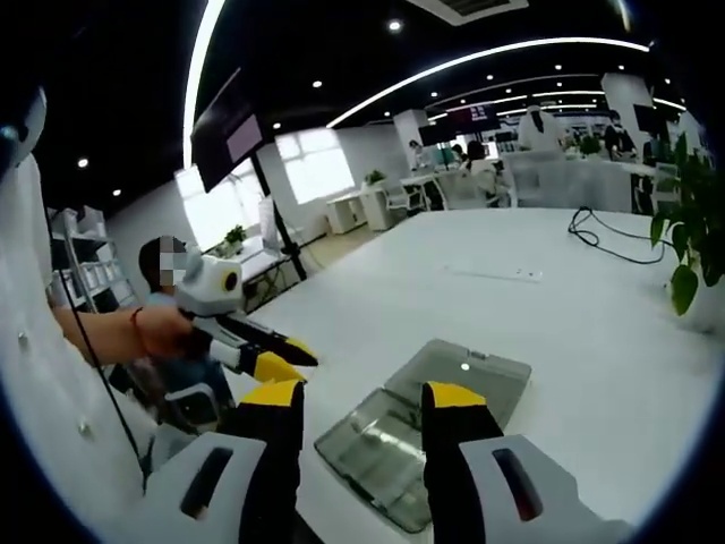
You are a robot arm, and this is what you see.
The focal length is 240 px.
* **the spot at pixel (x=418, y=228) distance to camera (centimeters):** 103.9
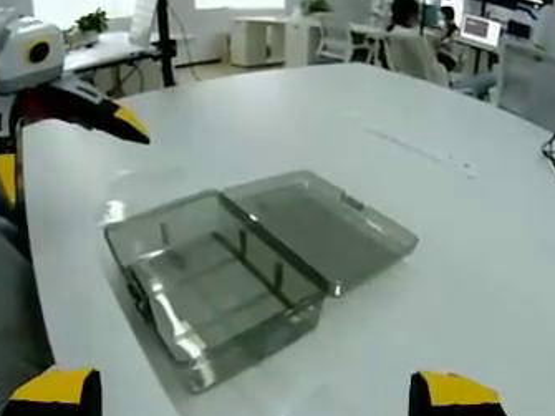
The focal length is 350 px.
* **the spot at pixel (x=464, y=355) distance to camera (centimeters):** 23.0
